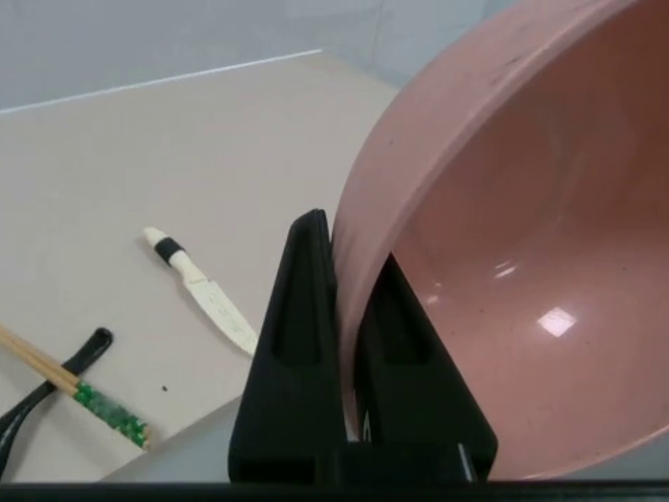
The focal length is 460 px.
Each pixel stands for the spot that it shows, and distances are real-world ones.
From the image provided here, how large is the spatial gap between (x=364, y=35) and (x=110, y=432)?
1018 millimetres

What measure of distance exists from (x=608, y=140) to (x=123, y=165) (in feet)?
1.957

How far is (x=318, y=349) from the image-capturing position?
3.06 inches

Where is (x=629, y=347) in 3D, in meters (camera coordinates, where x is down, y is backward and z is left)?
(0.032, -0.156, -0.098)

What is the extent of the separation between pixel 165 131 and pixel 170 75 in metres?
0.184

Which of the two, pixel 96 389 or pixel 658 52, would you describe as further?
pixel 96 389

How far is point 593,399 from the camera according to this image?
0.154 meters

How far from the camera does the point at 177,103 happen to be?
761 mm

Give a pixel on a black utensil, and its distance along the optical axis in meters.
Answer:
(3, 428), 0.294 meters

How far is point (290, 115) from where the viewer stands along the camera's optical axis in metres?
0.774

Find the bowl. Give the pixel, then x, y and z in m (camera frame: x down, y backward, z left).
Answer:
(555, 239), at (-0.004, -0.158, -0.075)

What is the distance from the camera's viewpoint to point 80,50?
678mm

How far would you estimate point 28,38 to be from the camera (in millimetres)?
621

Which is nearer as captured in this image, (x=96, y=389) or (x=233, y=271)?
(x=96, y=389)

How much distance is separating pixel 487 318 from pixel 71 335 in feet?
1.217

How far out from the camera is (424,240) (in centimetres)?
14.4

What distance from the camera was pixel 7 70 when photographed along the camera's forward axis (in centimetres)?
62.4

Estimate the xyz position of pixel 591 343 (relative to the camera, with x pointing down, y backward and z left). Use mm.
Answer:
(32, -159, -87)

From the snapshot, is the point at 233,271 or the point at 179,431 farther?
the point at 233,271
